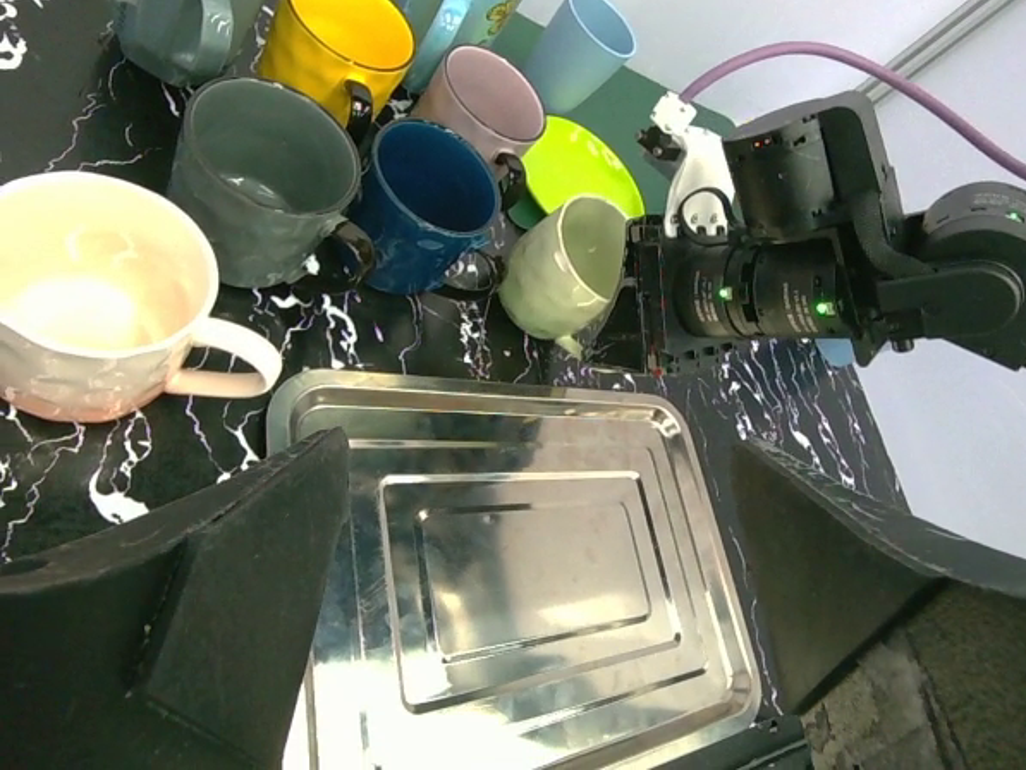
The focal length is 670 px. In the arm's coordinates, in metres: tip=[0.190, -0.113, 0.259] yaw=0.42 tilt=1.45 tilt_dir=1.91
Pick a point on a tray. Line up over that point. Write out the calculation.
Tray: pixel (533, 611)
Going straight down, the gripper lands at: (247, 623)
Error right in the image ≈ 0.168 m
Error up in the image ≈ 0.029 m
Image right, in the arm's axes = (cos(yaw), sin(yaw)) = (cos(0.42), sin(0.42)) = (0.913, 0.408)
Image up, in the arm's axes = (-sin(yaw), cos(yaw)) = (-0.408, 0.913)
Move = error right × image right + error up × image up = 0.168 × (0.913, 0.408) + 0.029 × (-0.408, 0.913) = (0.142, 0.095) m
New position = tip + move = (0.190, -0.113) + (0.142, 0.095) = (0.332, -0.018) m
Distance to move = √(0.142² + 0.095²) = 0.171 m
Lined up already (within 0.02 m)? 0.171 ≥ 0.02, so no
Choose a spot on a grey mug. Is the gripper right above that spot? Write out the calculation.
Grey mug: pixel (265, 169)
Going straight down, the gripper lands at: (247, 623)
Error right in the image ≈ -0.059 m, after correcting for the viewing angle (in raw pixels, the point is right of the landing spot)
Error up in the image ≈ 0.252 m
Image right, in the arm's axes = (cos(yaw), sin(yaw)) = (cos(0.42), sin(0.42)) = (0.913, 0.408)
Image up, in the arm's axes = (-sin(yaw), cos(yaw)) = (-0.408, 0.913)
Move = error right × image right + error up × image up = -0.059 × (0.913, 0.408) + 0.252 × (-0.408, 0.913) = (-0.157, 0.206) m
New position = tip + move = (0.190, -0.113) + (-0.157, 0.206) = (0.033, 0.093) m
Distance to move = √((-0.157)² + 0.206²) = 0.259 m
Lined up (within 0.02 m)? 0.259 ≥ 0.02, so no
